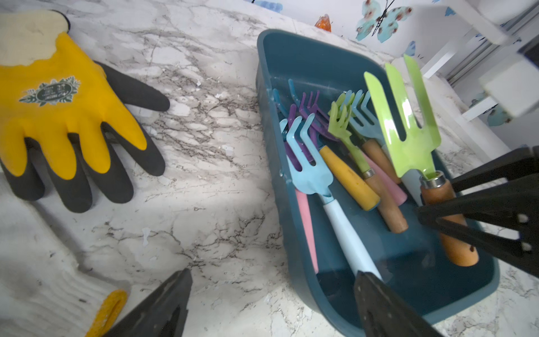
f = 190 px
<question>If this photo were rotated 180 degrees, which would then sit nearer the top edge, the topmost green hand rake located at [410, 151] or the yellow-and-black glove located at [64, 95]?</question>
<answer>The topmost green hand rake.</answer>
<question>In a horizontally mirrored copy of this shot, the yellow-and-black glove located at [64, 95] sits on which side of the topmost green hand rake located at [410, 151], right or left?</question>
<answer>Right.</answer>
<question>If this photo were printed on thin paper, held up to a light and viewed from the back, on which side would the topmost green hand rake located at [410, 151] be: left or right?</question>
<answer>Left.</answer>
